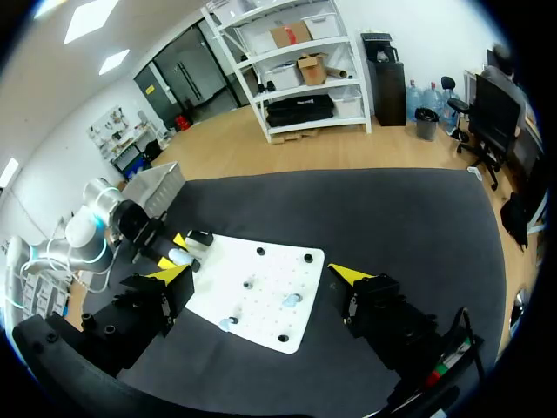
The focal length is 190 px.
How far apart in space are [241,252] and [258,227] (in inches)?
2.25

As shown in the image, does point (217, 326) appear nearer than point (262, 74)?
Yes

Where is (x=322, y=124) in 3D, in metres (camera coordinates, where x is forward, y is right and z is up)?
(1.735, 0.578, 0.825)

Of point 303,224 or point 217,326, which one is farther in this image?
point 303,224

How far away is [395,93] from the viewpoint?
4.114 ft

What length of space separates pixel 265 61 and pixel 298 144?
1078 millimetres

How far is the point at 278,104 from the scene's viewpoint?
187.7 cm

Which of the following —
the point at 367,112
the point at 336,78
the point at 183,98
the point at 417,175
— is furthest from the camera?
the point at 183,98

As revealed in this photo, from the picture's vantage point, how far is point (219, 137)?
2.85 meters

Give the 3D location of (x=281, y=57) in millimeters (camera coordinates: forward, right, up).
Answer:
(1535, 159, 1575)

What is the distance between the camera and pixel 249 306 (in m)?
0.24

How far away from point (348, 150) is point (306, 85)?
0.71m

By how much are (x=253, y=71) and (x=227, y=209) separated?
3385mm

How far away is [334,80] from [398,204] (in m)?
1.56

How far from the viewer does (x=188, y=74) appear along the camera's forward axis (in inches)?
123.50

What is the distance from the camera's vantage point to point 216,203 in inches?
17.48

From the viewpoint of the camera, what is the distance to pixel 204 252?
34.3 centimetres

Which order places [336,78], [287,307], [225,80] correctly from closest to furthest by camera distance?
1. [287,307]
2. [336,78]
3. [225,80]

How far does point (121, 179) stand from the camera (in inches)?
132.30

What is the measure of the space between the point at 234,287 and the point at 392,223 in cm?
27.6

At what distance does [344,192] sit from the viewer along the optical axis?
323 mm

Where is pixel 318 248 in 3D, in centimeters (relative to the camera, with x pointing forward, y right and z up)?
(27.2, 8.1, -7.0)
